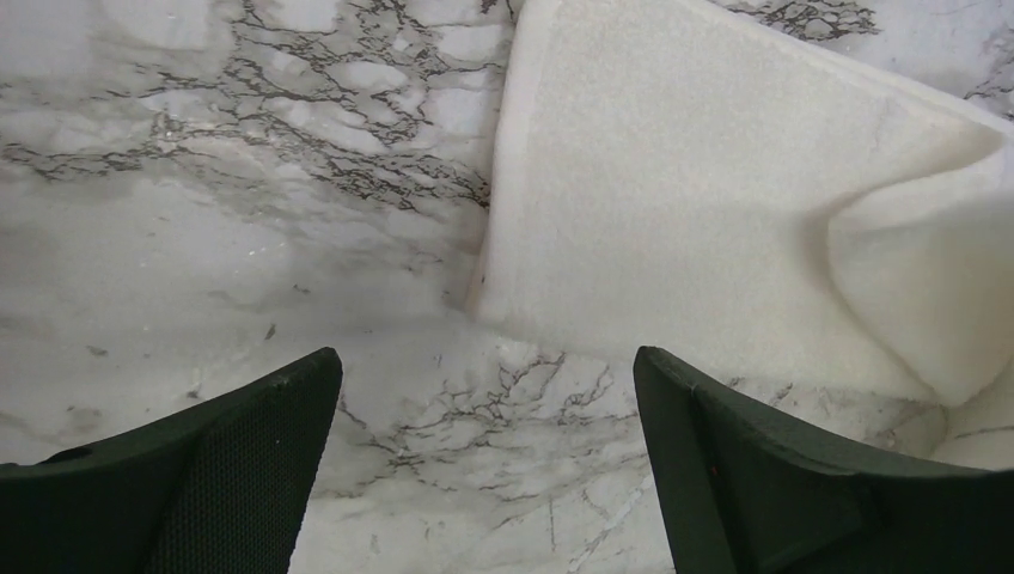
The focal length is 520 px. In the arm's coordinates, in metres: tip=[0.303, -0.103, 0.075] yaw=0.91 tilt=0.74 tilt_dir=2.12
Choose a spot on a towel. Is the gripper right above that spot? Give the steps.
Towel: at (751, 208)
Going straight down, the gripper lands at: (442, 309)
Error right in the picture ~ 0.149 m
Error up in the picture ~ 0.038 m
Picture right, in the arm's axes = (cos(yaw), sin(yaw)) = (cos(0.91), sin(0.91)) = (0.614, 0.790)
Picture up, in the arm's axes = (-sin(yaw), cos(yaw)) = (-0.790, 0.614)
Move = error right * picture right + error up * picture up = 0.149 * (0.614, 0.790) + 0.038 * (-0.790, 0.614) = (0.061, 0.141) m
New position = tip + move = (0.303, -0.103) + (0.061, 0.141) = (0.364, 0.038) m
Distance to move = sqrt(0.061**2 + 0.141**2) = 0.154 m
Lined up (within 0.02 m)? 0.154 >= 0.02, so no
